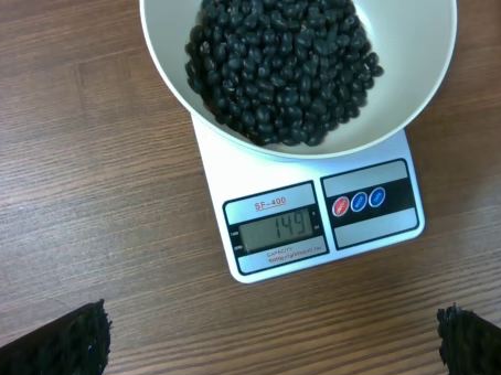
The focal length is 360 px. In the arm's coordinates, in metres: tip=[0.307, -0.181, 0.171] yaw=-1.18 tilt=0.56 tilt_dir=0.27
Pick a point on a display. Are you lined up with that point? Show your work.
Display: at (268, 232)
Going straight down, the gripper lands at: (264, 268)
Gap right in the image ≈ 0.003 m
Gap up in the image ≈ 0.026 m
Image right, in the arm's axes = (cos(yaw), sin(yaw)) = (cos(-1.18), sin(-1.18)) = (0.381, -0.925)
Image up, in the arm's axes = (-sin(yaw), cos(yaw)) = (0.925, 0.381)
Move = gap right · image right + gap up · image up = 0.003 · (0.381, -0.925) + 0.026 · (0.925, 0.381) = (0.025, 0.007) m
Goal = tip + move = (0.307, -0.181) + (0.025, 0.007) = (0.332, -0.174) m
Length of the move = √(0.025² + 0.007²) = 0.026 m
Lined up (within 0.02 m)? 0.026 ≥ 0.02, so no
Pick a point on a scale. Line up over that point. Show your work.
Scale: at (308, 211)
Going straight down, the gripper lands at: (264, 268)
Gap right in the image ≈ 0.031 m
Gap up in the image ≈ 0.041 m
Image right, in the arm's axes = (cos(yaw), sin(yaw)) = (cos(-1.18), sin(-1.18)) = (0.381, -0.925)
Image up, in the arm's axes = (-sin(yaw), cos(yaw)) = (0.925, 0.381)
Move = gap right · image right + gap up · image up = 0.031 · (0.381, -0.925) + 0.041 · (0.925, 0.381) = (0.050, -0.013) m
Goal = tip + move = (0.307, -0.181) + (0.050, -0.013) = (0.357, -0.194) m
Length of the move = √(0.050² + (-0.013)²) = 0.052 m
Already lined up (within 0.02 m)? 0.052 ≥ 0.02, so no
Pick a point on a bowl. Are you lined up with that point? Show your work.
Bowl: at (411, 25)
Going straight down, the gripper lands at: (264, 268)
Gap right in the image ≈ 0.089 m
Gap up in the image ≈ 0.157 m
Image right, in the arm's axes = (cos(yaw), sin(yaw)) = (cos(-1.18), sin(-1.18)) = (0.381, -0.925)
Image up, in the arm's axes = (-sin(yaw), cos(yaw)) = (0.925, 0.381)
Move = gap right · image right + gap up · image up = 0.089 · (0.381, -0.925) + 0.157 · (0.925, 0.381) = (0.179, -0.023) m
Goal = tip + move = (0.307, -0.181) + (0.179, -0.023) = (0.486, -0.204) m
Length of the move = √(0.179² + (-0.023)²) = 0.180 m
Lined up (within 0.02 m)? 0.180 ≥ 0.02, so no
